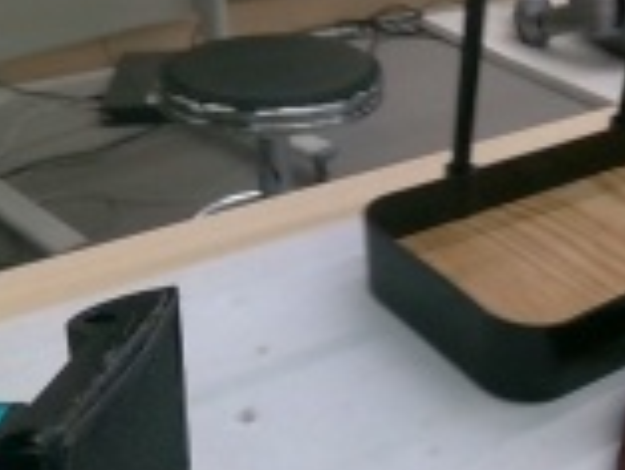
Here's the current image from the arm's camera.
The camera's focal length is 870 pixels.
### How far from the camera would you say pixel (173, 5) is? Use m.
1.95 m.

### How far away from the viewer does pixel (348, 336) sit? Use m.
0.30 m.

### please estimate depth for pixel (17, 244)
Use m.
1.64 m.

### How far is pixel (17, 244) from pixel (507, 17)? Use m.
1.79 m.

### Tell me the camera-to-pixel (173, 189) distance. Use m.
1.86 m.

